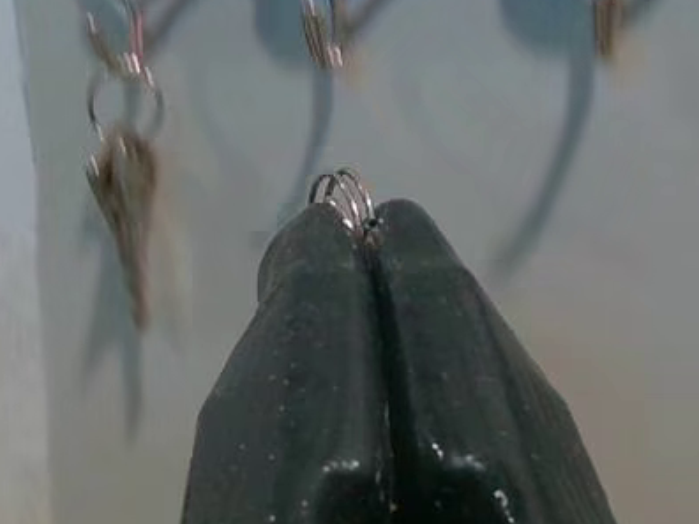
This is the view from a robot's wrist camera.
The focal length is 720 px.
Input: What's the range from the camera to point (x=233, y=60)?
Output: Approximately 7.9 inches.
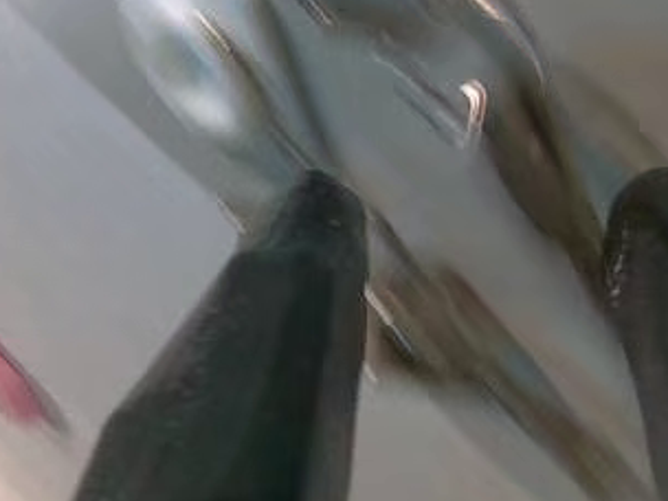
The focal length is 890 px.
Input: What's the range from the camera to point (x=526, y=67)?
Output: Approximately 4.6 inches.
